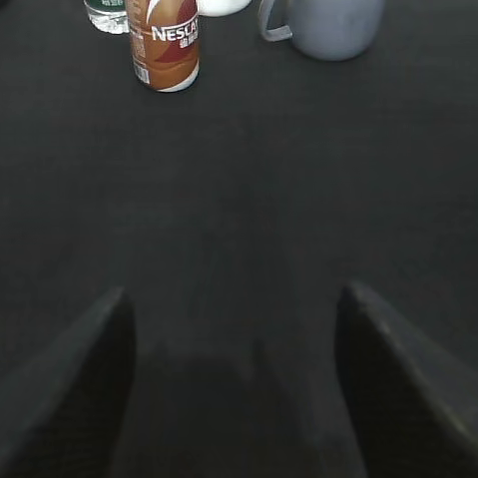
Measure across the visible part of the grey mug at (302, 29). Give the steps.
True span ≈ 9.7 cm
Edges: (259, 29), (377, 29)
Span in the image = 377 − 259 = 118 px
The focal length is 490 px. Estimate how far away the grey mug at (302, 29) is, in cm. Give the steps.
Depth = focal length × true span ÷ span in the image = 490 × 9.7 ÷ 118 = 40.3 cm
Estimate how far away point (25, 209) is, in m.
0.310
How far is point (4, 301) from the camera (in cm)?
27.1
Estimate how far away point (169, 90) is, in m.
0.378
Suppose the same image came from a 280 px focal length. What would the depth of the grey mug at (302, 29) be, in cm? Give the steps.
Depth = focal length × true span ÷ span in the image = 280 × 9.7 ÷ 118 = 23.0 cm
